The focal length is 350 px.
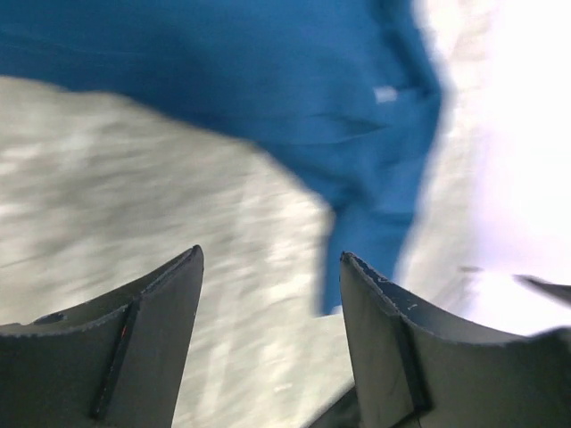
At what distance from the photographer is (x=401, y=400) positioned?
0.071 m

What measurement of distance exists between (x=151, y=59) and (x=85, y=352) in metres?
0.147

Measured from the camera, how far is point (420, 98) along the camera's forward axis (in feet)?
0.999

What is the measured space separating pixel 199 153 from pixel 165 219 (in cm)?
4.4

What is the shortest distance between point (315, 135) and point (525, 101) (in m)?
0.424

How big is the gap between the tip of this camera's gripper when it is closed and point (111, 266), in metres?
0.096

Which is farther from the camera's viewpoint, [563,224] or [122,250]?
[563,224]

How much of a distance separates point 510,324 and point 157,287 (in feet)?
2.263

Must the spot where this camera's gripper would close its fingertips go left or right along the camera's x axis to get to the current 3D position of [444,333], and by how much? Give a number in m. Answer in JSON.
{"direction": "right", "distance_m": 0.036}

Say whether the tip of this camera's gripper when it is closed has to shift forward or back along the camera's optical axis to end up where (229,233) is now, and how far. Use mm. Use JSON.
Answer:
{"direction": "forward", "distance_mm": 87}

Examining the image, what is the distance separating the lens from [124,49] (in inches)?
6.32

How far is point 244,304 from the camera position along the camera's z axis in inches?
10.29

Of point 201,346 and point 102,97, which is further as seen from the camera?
point 201,346

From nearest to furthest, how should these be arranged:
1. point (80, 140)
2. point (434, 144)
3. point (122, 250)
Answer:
point (80, 140) < point (122, 250) < point (434, 144)

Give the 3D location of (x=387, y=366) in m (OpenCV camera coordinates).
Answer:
(0.024, 0.035, 0.080)

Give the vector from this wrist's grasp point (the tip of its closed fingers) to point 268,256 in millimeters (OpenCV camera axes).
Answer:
(-6, 13, 118)

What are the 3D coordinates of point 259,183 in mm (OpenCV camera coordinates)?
(-17, -23, 244)

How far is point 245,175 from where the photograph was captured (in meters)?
0.235

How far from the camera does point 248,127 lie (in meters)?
0.211

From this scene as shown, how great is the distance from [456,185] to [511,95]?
6.12 inches

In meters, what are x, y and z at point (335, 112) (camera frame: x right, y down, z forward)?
(0.034, -0.069, 0.233)

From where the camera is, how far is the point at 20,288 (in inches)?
6.33

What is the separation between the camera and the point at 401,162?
1.054 feet

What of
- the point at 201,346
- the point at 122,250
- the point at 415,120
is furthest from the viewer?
the point at 415,120

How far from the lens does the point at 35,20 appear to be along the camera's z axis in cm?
14.0

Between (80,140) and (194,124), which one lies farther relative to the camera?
(194,124)

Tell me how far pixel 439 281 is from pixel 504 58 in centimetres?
33.4
